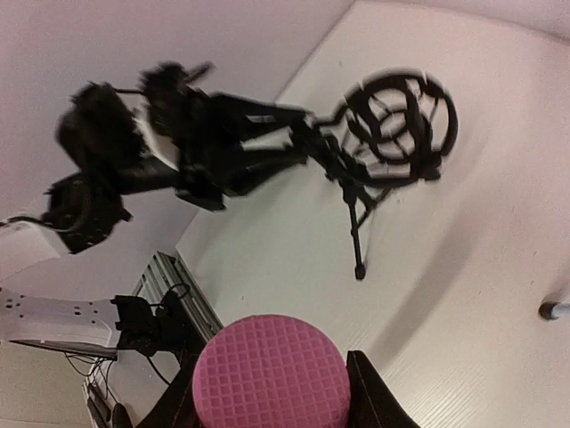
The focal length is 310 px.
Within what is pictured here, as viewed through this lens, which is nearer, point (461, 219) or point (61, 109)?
point (461, 219)

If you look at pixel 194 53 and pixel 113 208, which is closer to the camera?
pixel 113 208

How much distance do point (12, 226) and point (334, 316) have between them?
402 millimetres

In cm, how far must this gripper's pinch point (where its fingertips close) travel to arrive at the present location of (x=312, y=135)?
19.1

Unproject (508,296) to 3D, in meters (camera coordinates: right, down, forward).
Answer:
(0.253, 0.090, 0.263)

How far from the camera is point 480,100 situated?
349 mm

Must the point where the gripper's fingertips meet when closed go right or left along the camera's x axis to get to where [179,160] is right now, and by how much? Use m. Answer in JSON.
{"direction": "left", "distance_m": 0.079}

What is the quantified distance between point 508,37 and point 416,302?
1.439ft

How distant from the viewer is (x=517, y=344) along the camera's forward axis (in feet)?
0.781

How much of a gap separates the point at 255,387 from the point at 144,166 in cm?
25.0

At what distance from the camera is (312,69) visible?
58.2cm

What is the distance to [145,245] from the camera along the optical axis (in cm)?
61.1

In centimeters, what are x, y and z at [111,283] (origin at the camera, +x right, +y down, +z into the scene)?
(-37.3, 15.5, 60.4)

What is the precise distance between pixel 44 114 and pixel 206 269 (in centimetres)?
40.2

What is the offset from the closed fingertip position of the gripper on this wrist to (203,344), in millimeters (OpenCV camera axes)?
(-129, 172, 392)

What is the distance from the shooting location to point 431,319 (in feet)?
1.016

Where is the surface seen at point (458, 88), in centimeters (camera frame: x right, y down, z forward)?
(26.6, -18.7, 37.6)

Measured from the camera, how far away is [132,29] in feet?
1.266

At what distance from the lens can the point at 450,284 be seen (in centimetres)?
31.0

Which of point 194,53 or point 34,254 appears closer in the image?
point 34,254

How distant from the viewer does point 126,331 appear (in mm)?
402

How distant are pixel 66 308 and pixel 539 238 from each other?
0.621m

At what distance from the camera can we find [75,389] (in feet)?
2.463

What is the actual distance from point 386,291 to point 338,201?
0.489 ft

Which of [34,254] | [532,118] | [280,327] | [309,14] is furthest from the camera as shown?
[309,14]

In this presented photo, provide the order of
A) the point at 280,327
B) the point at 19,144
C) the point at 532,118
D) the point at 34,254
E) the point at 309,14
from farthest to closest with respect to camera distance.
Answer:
the point at 309,14, the point at 19,144, the point at 532,118, the point at 34,254, the point at 280,327

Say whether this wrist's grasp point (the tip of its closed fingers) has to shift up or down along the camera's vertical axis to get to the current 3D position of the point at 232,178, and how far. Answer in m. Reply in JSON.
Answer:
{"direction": "up", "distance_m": 0.081}
